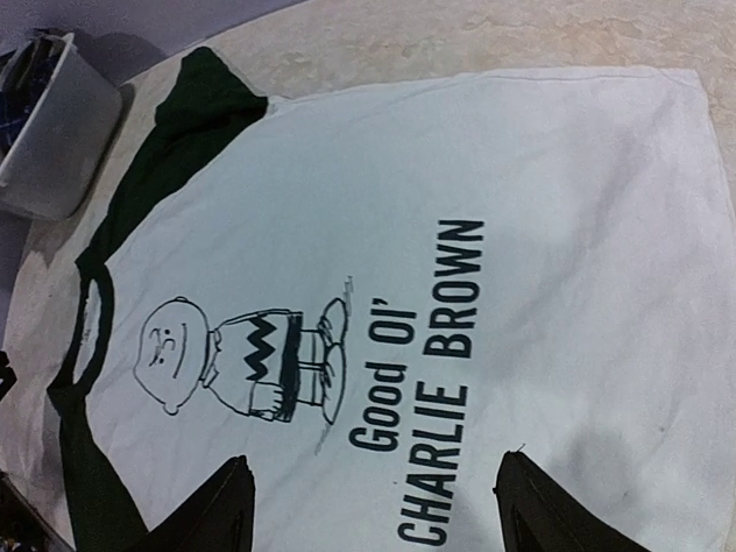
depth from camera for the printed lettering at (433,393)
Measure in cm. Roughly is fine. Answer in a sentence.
Seen from the camera, the printed lettering at (433,393) lies at a depth of 23 cm.
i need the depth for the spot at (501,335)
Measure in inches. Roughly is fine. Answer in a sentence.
The camera is separated from the spot at (501,335) by 9 in.
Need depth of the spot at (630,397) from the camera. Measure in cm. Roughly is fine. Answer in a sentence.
From where the picture was taken, the spot at (630,397) is about 18 cm away.
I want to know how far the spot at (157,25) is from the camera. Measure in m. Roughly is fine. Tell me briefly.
The spot at (157,25) sits 0.47 m from the camera.
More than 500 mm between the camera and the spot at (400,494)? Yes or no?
no
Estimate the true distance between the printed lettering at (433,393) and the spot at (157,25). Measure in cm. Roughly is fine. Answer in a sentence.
The real-world distance between the printed lettering at (433,393) and the spot at (157,25) is approximately 63 cm.
